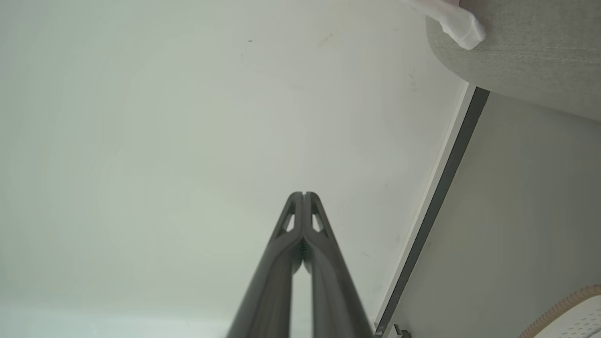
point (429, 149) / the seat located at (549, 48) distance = 512 mm.
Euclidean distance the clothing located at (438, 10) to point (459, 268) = 679 mm.
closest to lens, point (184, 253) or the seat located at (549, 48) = The seat located at (549, 48).
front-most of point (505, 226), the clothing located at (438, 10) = The clothing located at (438, 10).
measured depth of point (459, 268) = 641 mm.
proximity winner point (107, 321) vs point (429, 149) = Point (429, 149).
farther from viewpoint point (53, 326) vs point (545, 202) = Point (53, 326).
